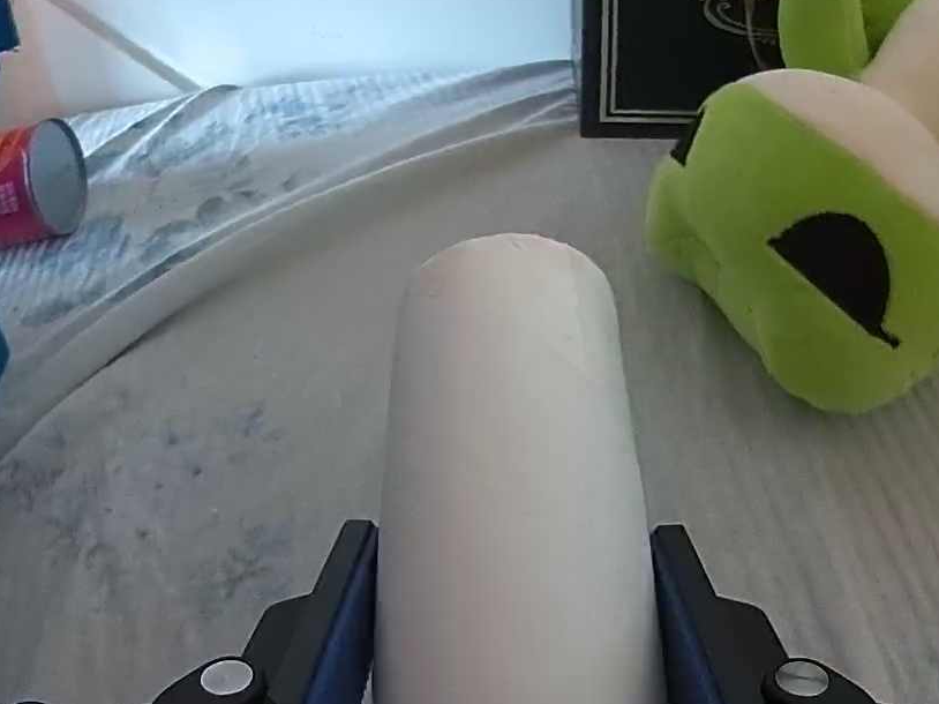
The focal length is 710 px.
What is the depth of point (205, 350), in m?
0.27
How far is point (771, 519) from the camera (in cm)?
20.9
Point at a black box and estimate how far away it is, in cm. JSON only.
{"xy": [661, 17], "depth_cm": 33.0}
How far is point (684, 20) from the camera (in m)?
0.33
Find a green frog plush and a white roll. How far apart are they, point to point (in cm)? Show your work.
Green frog plush: at (841, 241), depth ≈ 18.7 cm
White roll: at (520, 674), depth ≈ 8.6 cm
Offset in the image plane ≈ 11.8 cm
Depth offset = 18.7 − 8.6 = 10.1 cm
Total distance = √(offset in the image plane² + depth offset²) = √(11.8² + 10.1²) = 15.5 cm
